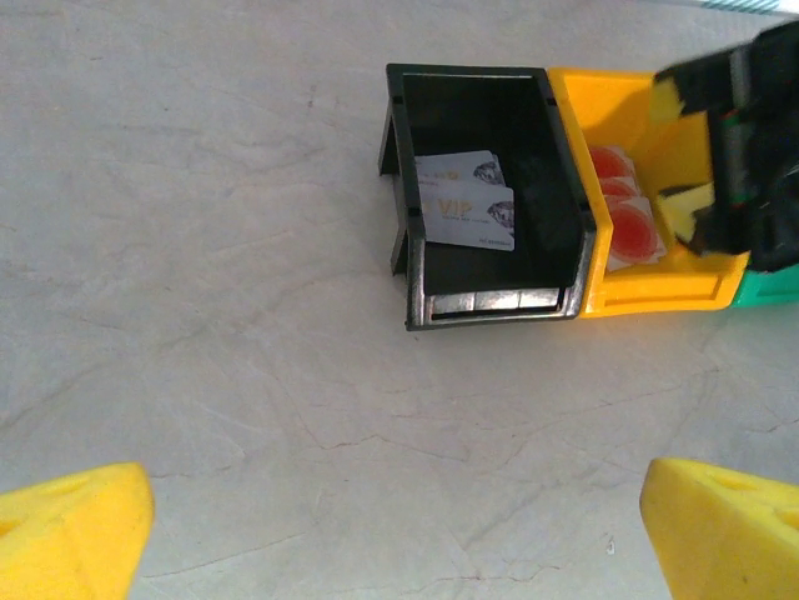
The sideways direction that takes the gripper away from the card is left.
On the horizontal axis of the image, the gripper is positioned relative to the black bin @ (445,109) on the left.
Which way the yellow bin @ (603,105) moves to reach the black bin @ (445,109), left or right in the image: left.
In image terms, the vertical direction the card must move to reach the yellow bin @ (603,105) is up.
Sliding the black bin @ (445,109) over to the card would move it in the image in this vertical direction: down.
